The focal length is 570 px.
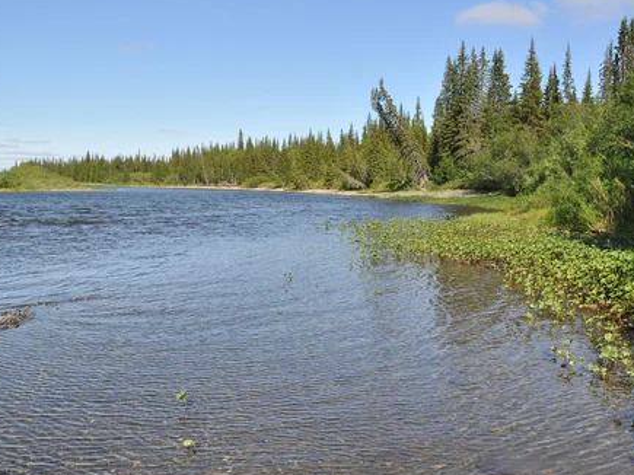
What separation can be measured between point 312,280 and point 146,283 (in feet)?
18.9

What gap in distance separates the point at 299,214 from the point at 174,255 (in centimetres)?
3084

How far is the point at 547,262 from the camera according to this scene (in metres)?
18.9

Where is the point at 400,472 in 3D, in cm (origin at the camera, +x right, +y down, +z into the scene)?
(100, 281, 689)

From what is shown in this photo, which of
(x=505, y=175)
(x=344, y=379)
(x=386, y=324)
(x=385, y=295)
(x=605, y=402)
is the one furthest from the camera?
(x=505, y=175)

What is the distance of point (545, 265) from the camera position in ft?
61.3

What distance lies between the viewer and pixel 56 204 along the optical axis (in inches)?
3075

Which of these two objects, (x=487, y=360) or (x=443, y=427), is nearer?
(x=443, y=427)

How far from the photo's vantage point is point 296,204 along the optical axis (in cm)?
7959

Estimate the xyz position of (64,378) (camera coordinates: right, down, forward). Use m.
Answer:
(-4.50, 2.51, 10.60)

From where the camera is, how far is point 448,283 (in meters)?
18.7

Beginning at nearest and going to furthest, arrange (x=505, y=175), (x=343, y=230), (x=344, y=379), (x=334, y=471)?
(x=334, y=471) → (x=344, y=379) → (x=343, y=230) → (x=505, y=175)

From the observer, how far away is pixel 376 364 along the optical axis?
429 inches

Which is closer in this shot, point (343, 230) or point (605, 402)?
point (605, 402)

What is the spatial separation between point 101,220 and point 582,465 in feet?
160

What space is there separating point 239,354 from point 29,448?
4470mm

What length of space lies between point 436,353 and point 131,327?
7.37 metres

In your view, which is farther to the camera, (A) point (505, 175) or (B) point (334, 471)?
(A) point (505, 175)

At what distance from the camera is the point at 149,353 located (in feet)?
39.3

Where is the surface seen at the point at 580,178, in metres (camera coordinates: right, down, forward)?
(15.11, -3.38, 32.11)

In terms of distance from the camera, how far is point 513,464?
6.94 m

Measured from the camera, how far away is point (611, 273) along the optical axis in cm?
1492

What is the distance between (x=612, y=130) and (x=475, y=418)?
101 ft
